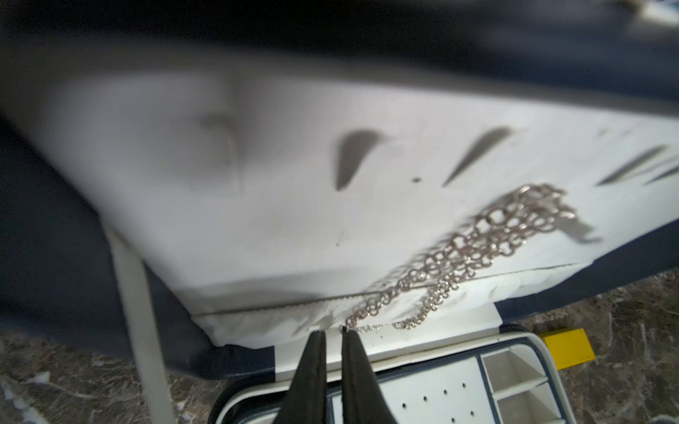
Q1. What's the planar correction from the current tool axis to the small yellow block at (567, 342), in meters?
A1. right: 0.248 m / down: 0.147 m

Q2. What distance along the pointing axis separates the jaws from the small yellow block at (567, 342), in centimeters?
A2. 10.1 cm

